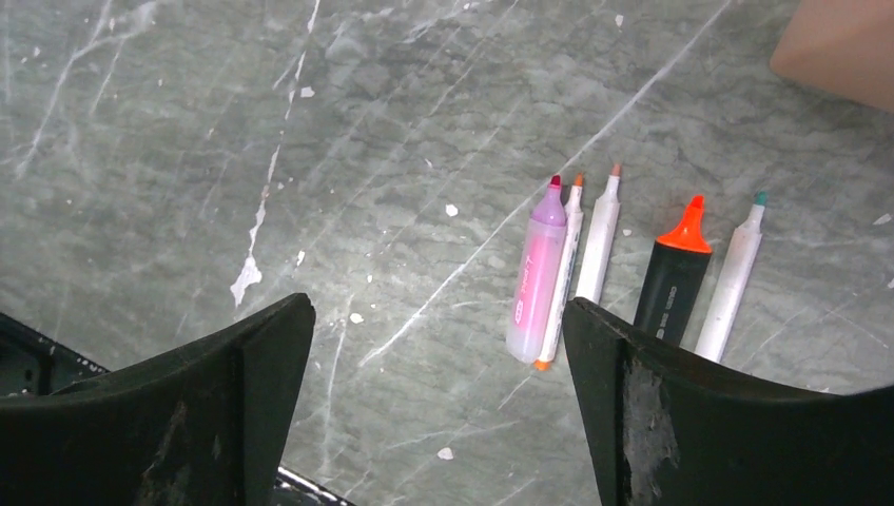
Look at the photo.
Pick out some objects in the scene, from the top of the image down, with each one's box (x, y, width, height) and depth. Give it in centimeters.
1. white marker: [576, 164, 45, 140]; 24.0 cm
2. white marker: [535, 174, 48, 197]; 24.3 cm
3. pink highlighter: [506, 175, 61, 189]; 23.9 cm
4. white marker: [695, 192, 71, 171]; 22.7 cm
5. black orange highlighter: [634, 195, 78, 151]; 22.9 cm

